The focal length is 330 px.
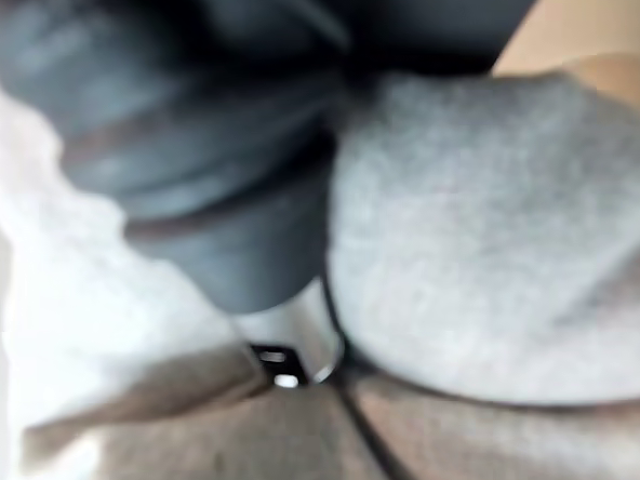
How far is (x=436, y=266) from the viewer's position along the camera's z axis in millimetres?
64

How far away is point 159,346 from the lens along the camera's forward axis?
0.071 meters

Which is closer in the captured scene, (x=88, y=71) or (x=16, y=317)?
(x=88, y=71)

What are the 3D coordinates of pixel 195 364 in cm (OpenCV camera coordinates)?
(-3.0, 3.0, 7.5)

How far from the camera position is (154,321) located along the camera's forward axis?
2.71 inches

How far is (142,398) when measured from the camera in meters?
0.074

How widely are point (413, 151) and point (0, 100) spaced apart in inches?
3.15

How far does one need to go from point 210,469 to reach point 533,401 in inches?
2.66

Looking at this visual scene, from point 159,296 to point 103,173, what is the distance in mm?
30

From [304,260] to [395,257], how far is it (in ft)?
0.059

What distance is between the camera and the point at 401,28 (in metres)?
0.061

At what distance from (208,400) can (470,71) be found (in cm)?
9.5

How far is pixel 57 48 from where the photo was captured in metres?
0.041

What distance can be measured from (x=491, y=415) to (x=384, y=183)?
5.5 centimetres

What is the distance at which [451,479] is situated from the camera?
2.40 inches

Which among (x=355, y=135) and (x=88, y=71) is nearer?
(x=88, y=71)

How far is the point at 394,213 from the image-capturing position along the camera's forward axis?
63mm

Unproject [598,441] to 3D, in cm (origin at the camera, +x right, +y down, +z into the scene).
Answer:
(5.6, 4.0, 6.3)

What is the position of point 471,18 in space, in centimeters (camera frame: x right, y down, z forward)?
(2.7, -3.9, 6.1)

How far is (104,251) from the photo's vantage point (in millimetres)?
65
